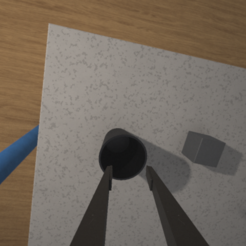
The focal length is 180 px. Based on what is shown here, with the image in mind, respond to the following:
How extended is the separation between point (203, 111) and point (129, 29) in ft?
3.15

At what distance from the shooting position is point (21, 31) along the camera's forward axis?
1.04m

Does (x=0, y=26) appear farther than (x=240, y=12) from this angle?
No

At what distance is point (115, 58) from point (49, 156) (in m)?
0.23

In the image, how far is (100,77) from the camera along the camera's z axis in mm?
325

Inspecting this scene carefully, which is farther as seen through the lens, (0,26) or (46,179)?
(0,26)

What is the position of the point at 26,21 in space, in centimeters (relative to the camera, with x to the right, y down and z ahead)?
(-57.8, -60.2, 103.6)

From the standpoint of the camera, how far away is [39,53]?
1.08m

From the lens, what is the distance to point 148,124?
1.176 feet

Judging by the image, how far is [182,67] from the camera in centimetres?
34.2

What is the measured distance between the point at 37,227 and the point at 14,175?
3.441 ft

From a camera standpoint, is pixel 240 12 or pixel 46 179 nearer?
pixel 46 179

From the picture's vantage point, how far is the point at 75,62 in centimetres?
31.3

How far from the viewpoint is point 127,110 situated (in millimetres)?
346

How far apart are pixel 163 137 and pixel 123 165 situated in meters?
0.11

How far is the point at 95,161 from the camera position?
0.36 meters

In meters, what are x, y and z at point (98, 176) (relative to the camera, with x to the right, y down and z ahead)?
(-0.052, 0.114, 0.369)
